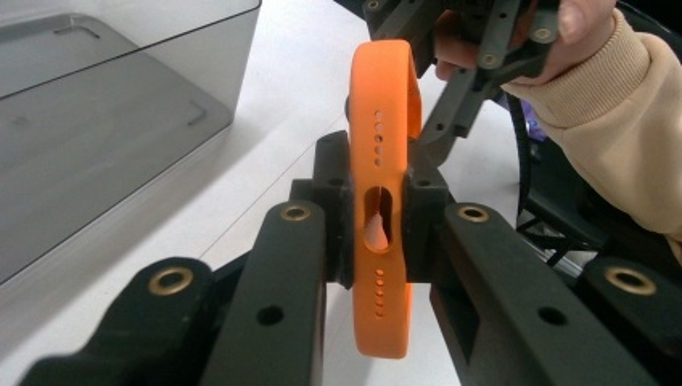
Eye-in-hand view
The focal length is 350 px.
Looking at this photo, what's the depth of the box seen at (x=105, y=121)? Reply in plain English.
The z-distance from the camera to the box seen at (x=105, y=121) is 0.152 m.

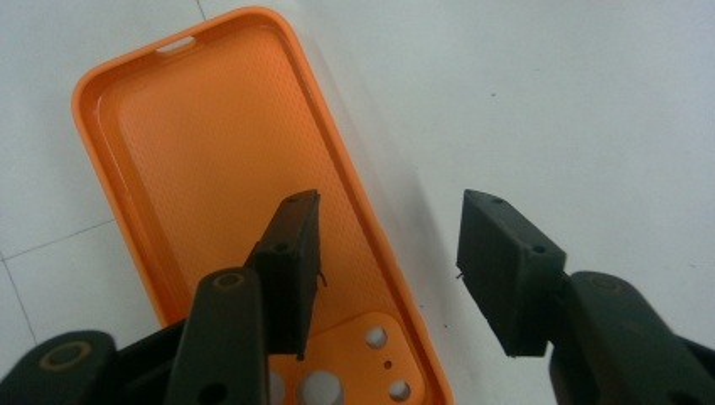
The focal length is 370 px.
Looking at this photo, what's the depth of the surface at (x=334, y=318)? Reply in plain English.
The z-distance from the camera to the surface at (x=334, y=318) is 0.126 m.

